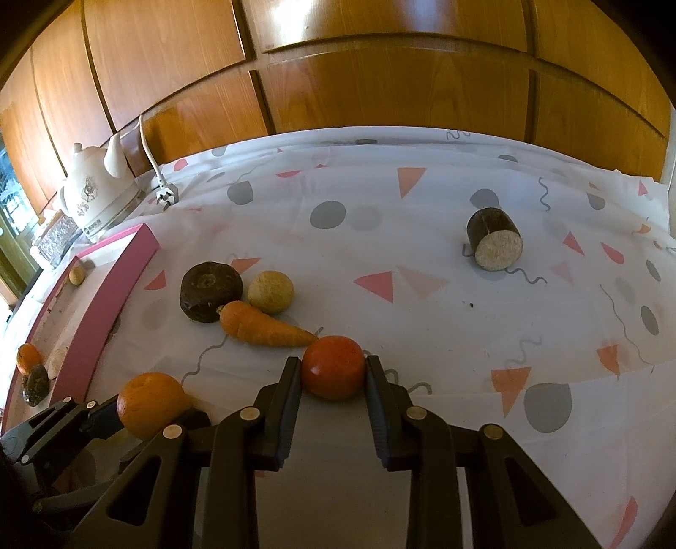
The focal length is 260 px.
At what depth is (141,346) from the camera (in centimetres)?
14.4

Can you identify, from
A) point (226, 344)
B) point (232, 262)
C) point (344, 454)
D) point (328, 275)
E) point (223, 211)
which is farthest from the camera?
point (223, 211)

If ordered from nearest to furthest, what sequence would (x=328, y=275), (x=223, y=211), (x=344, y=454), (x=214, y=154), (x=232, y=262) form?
1. (x=344, y=454)
2. (x=328, y=275)
3. (x=232, y=262)
4. (x=223, y=211)
5. (x=214, y=154)

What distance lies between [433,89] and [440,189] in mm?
185

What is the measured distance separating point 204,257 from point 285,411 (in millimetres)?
163

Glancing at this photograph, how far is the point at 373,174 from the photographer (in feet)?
0.661

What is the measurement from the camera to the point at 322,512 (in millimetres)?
78

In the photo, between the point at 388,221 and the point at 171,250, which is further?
the point at 171,250

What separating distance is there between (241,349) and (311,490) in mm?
83

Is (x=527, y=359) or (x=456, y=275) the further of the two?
(x=456, y=275)

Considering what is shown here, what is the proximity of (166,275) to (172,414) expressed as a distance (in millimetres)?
135

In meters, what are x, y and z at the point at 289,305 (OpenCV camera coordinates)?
(-0.025, 0.006, 0.148)

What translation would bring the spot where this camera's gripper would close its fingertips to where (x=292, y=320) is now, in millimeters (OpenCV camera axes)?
(-24, -22, 16)

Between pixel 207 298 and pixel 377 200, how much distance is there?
15.2 cm

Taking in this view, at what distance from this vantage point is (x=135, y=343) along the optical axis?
14.6 centimetres

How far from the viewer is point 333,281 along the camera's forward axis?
160 mm

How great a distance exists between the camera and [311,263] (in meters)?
0.174

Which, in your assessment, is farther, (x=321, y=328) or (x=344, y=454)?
(x=321, y=328)

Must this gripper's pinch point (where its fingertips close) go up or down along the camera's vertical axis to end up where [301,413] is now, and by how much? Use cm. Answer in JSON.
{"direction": "down", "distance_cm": 1.8}

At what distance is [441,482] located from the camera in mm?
47

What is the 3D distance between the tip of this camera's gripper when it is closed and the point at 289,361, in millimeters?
29

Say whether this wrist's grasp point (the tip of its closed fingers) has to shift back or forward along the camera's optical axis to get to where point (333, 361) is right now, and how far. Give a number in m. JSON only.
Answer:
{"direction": "back", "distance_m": 0.026}

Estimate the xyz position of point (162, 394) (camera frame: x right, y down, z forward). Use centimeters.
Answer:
(-8.0, 4.7, 9.7)

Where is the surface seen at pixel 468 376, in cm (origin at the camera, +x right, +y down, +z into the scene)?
(6.5, 3.9, 10.7)

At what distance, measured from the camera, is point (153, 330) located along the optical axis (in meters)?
0.152

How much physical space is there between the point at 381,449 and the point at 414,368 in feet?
0.171

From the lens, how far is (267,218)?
0.217 m
